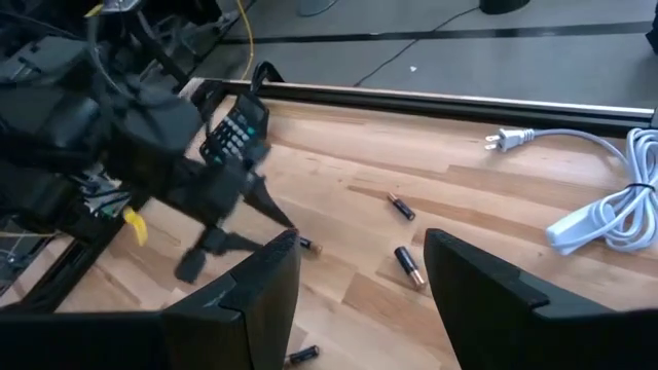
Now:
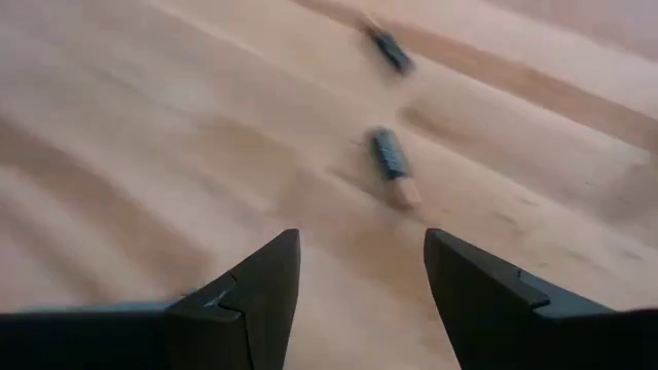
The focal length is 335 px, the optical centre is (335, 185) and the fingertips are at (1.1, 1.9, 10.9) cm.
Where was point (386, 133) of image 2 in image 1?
[404, 248]
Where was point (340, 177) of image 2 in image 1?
[382, 277]
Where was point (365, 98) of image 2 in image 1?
[392, 233]
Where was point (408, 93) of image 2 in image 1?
[414, 229]
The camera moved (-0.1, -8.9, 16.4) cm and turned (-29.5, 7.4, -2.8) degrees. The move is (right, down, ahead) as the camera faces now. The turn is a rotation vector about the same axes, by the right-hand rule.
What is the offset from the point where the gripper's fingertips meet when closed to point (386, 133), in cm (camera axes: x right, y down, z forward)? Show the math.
Same point in image 1: (404, 248)
Lens distortion: small
Corrected for the turn = (404, 248) rotated by (29.5, -7.4, 2.8) degrees = (362, 73)
Disparity in y = 73 − 133 = -60 px
Pixels from centre = 73 − 185 = -112 px
Depth = (focal length × move down − pixels from centre × move ahead) ÷ disparity = (335 × (-8.9) − (-112) × 16.4) ÷ (-60) = (-2981.5 − (-1836.8)) ÷ (-60) = -1144.7 ÷ (-60) = 19.1 cm
Right of the camera = (x − centre x) × depth ÷ focal length = (386 − 335) × 19.1 ÷ 335 = 2.9 cm
Down from the camera = (y − centre y) × depth ÷ focal length = (133 − 185) × 19.1 ÷ 335 = -3.0 cm
From the fingertips = (right, down, depth) − fingertips = (2.9, -3.0, 19.1) − (1.1, 1.9, 10.9) = (1.8, -4.9, 8.2) cm
Would closing now pinch that exact spot? no
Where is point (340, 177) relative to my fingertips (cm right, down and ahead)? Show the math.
Same point in image 1: (382, 277)
Lens distortion: small
Corrected for the turn = (382, 277) rotated by (29.5, -7.4, 2.8) degrees = (337, 101)
Disparity in y = 101 − 177 = -76 px
Pixels from centre = 101 − 185 = -84 px
Depth = (focal length × move down − pixels from centre × move ahead) ÷ disparity = (335 × (-8.9) − (-84) × 16.4) ÷ (-76) = (-2981.5 − (-1377.6)) ÷ (-76) = -1603.9 ÷ (-76) = 21.1 cm
Right of the camera = (x − centre x) × depth ÷ focal length = (340 − 335) × 21.1 ÷ 335 = 0.3 cm
Down from the camera = (y − centre y) × depth ÷ focal length = (177 − 185) × 21.1 ÷ 335 = -0.5 cm
From the fingertips = (right, down, depth) − fingertips = (0.3, -0.5, 21.1) − (1.1, 1.9, 10.9) = (-0.8, -2.4, 10.2) cm
Would closing now pinch that exact spot? no
